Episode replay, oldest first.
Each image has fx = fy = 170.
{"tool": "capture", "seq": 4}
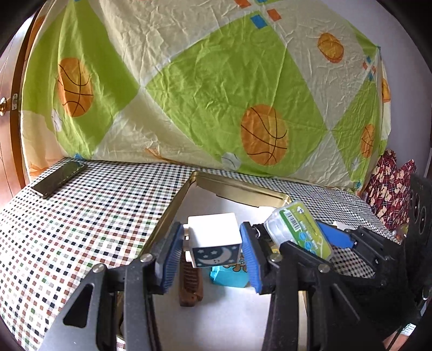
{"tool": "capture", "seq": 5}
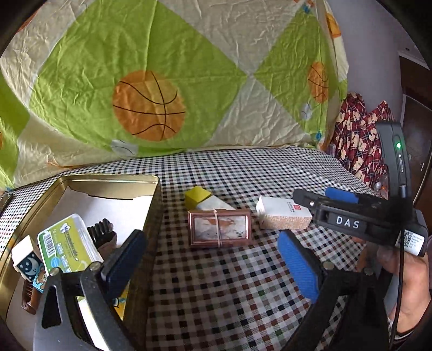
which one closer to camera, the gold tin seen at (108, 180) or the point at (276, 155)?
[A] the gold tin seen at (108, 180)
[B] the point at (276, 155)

A

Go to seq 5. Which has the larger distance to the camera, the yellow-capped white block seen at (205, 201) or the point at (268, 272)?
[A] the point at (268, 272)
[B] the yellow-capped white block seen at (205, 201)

B

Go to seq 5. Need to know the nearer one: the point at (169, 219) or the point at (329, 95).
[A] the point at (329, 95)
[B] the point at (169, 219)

B

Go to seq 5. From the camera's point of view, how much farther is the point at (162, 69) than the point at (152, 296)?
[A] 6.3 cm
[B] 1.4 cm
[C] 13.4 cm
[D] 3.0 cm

C

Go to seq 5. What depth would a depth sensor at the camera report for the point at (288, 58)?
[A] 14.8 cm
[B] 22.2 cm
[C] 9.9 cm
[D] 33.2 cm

D

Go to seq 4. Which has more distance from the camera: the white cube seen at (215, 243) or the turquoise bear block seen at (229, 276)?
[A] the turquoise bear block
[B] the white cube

A

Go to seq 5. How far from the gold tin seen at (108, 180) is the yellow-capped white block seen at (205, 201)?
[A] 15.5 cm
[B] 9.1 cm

A

